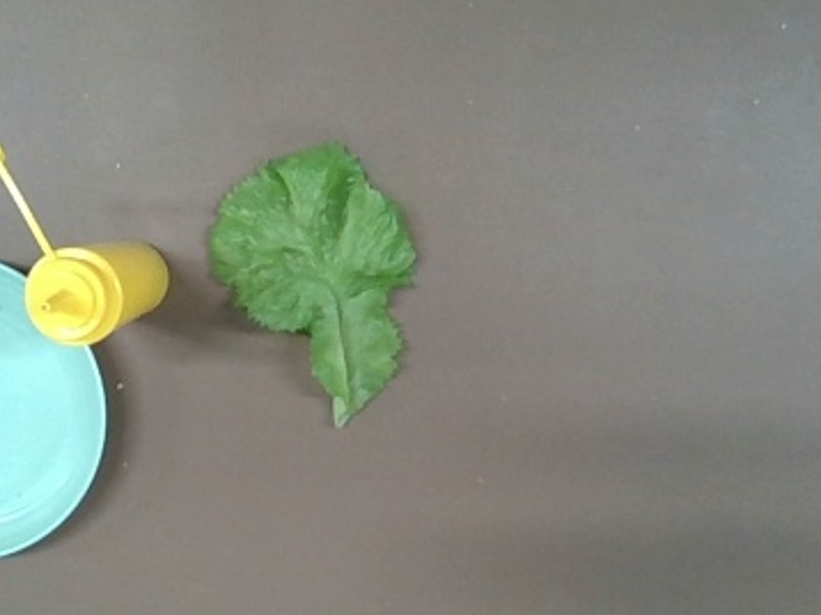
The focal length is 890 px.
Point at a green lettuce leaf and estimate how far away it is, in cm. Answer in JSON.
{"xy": [310, 244], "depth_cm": 54.4}
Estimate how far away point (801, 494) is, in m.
0.572
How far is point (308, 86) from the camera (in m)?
0.541
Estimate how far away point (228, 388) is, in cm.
57.2
